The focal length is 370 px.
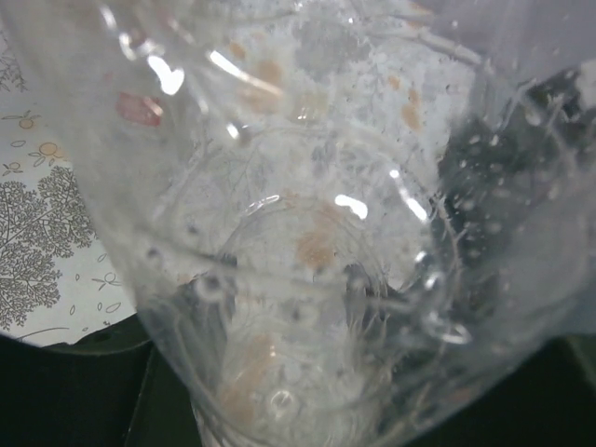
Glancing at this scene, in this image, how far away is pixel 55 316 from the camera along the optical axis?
0.225 m

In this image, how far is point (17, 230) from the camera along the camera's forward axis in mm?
233

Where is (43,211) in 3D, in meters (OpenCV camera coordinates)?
(-0.167, -0.010, 0.243)

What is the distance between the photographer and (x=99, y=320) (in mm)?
234

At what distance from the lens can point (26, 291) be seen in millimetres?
223

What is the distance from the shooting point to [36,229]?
23.8 centimetres

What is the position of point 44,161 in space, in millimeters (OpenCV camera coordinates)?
(-174, -46, 255)

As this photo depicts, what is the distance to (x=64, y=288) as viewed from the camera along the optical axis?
0.763ft

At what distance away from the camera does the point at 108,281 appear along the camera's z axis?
0.246m

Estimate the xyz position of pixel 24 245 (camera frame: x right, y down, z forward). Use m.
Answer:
(-0.171, 0.012, 0.232)

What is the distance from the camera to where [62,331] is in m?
0.223

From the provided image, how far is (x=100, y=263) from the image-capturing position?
24.7 centimetres

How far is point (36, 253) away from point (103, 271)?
0.041m
